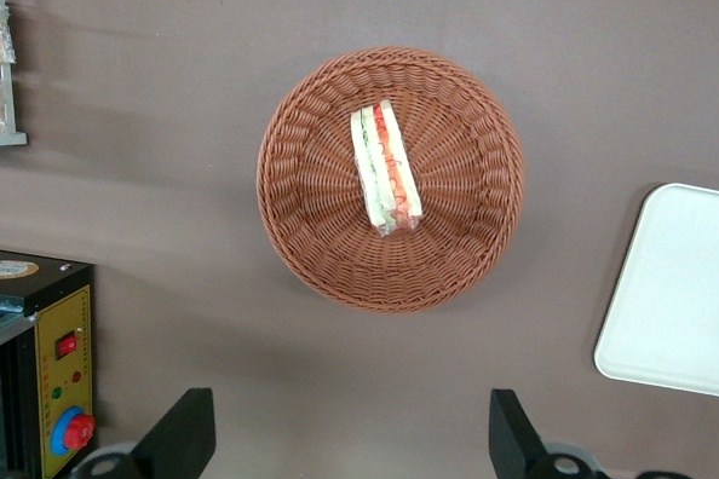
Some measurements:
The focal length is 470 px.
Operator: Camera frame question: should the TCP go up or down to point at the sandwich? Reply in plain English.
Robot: Up, in its own frame.
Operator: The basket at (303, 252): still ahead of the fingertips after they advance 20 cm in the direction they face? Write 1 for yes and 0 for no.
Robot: 1
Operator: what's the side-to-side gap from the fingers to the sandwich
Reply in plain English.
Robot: 1.1 cm to the right to line up with the sandwich.
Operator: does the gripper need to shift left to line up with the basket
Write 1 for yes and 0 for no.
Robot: 1
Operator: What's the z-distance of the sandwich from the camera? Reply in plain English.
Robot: That's 46.8 cm.
